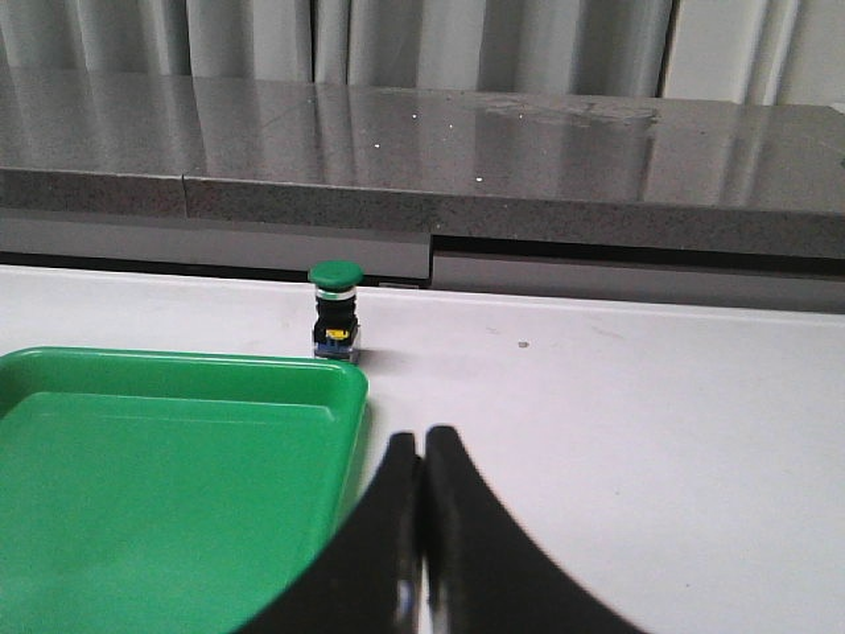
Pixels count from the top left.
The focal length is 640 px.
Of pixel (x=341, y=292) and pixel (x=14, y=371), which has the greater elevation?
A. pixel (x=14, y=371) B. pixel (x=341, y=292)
B
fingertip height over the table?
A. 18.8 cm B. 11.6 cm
A
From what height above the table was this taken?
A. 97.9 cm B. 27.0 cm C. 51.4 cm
B
